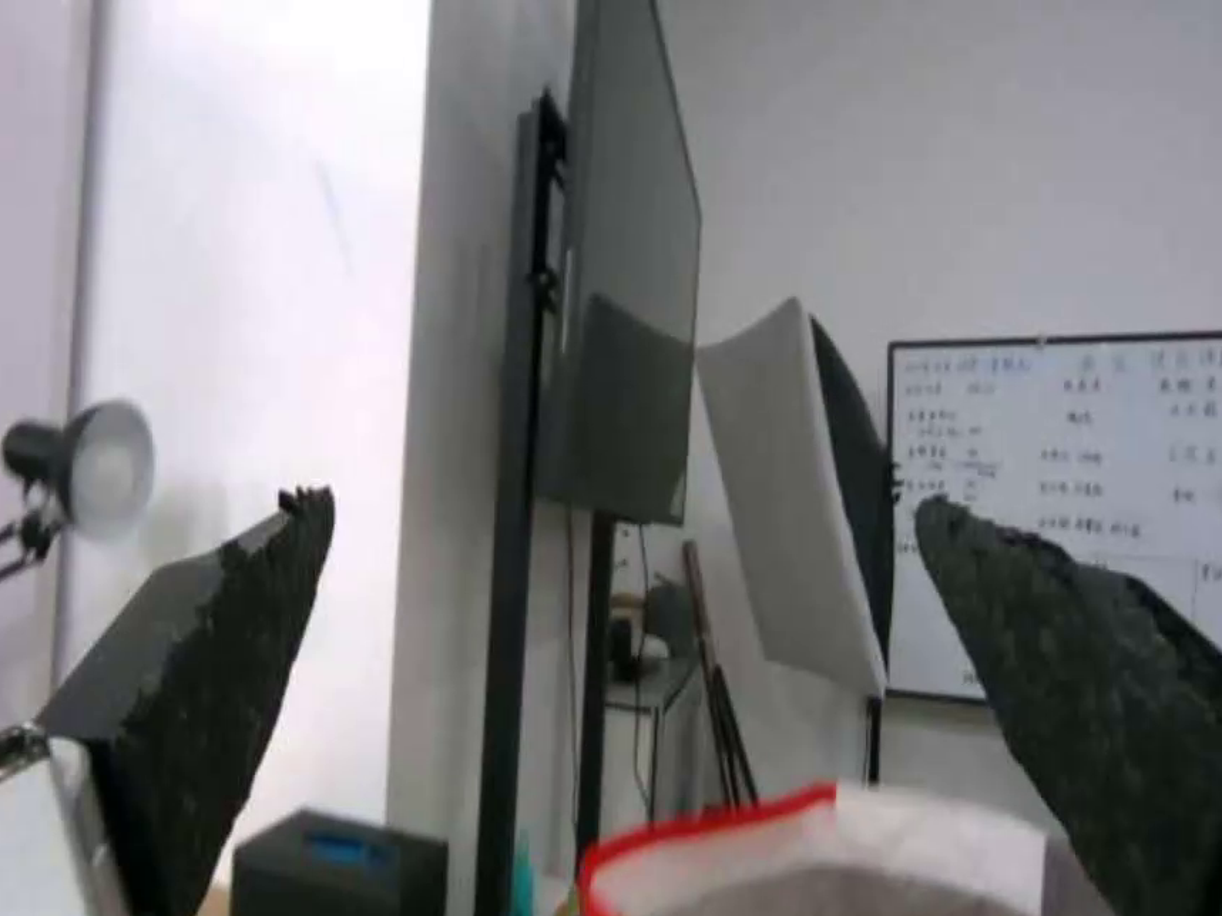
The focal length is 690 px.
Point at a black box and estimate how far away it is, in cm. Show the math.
Location: (328, 888)
Endpoints: (232, 888), (444, 900)
Apparent span = √((444 - 232)² + (900 - 888)²) = 212 px
Physical span ≈ 22.2 cm
Distance = focal length · physical span / apparent span = 690 · 22.2 / 212 = 72.3 cm
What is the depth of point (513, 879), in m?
1.032
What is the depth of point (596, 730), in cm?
142.4
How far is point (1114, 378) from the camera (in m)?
2.274
